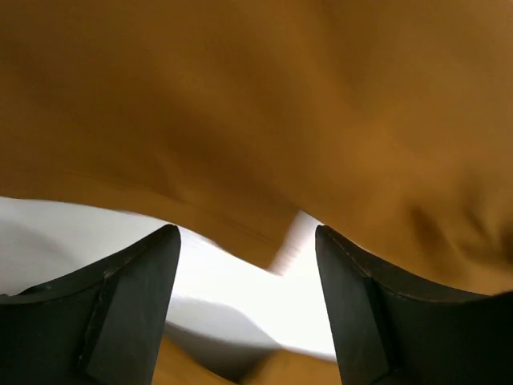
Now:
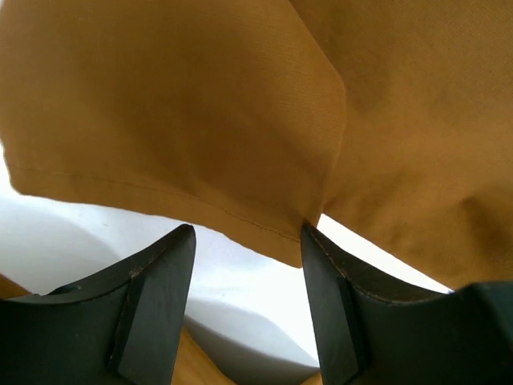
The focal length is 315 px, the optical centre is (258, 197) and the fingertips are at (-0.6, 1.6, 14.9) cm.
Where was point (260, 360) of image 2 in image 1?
[224, 349]
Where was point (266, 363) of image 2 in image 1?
[231, 351]
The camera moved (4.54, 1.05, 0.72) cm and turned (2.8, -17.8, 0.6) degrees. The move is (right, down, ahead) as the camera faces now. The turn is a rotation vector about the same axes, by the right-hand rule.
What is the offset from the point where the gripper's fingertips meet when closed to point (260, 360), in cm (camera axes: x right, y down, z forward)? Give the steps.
In image 1: (224, 349)
Lens distortion: small
With the camera's turn undone = (224, 349) rotated by (-2.8, 17.8, -0.6) degrees = (325, 371)
Parallax in x = 325 - 260 = 65 px
Pixels from centre = 325 - 258 = 67 px
Depth = (focal length × move right - pixels from centre × move ahead) / parallax = (315 × 4.54 - 67 × 0.72) / 65 = (1430.1 - 48.24) / 65 = 1381.86 / 65 = 21.3 cm
Right of the camera = (x - centre x) × depth / focal length = (260 - 258) × 21.3 / 315 = 0.1 cm
Down from the camera = (y - centre y) × depth / focal length = (360 - 197) × 21.3 / 315 = 11.0 cm
From the fingertips = (right, down, depth) - fingertips = (0.1, 11.0, 21.3) - (-0.6, 1.6, 14.9) = (0.7, 9.4, 6.4) cm
Between the fingers? no
